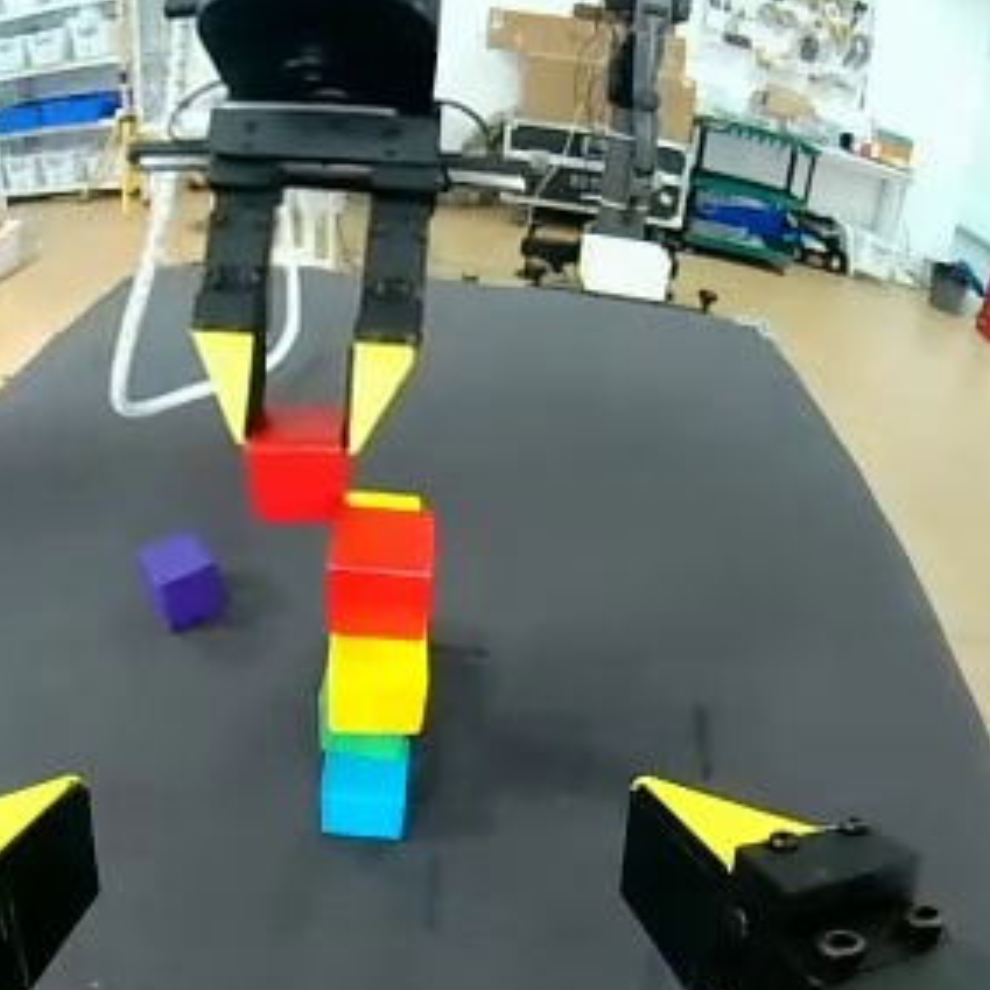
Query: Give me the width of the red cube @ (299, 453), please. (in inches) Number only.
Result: 1.2
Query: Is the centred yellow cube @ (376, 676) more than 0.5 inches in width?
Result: Yes.
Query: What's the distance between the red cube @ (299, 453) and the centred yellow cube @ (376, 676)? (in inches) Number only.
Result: 2.9
